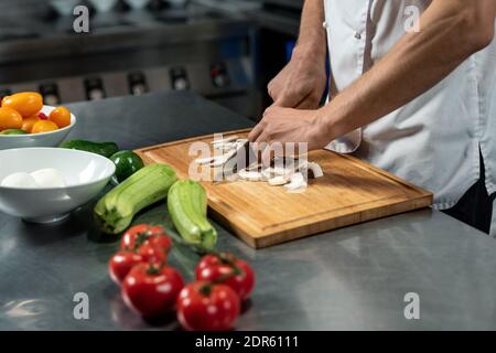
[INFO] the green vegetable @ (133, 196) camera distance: 1.7m
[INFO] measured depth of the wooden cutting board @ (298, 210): 1.7m
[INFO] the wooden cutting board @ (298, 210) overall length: 0.4m
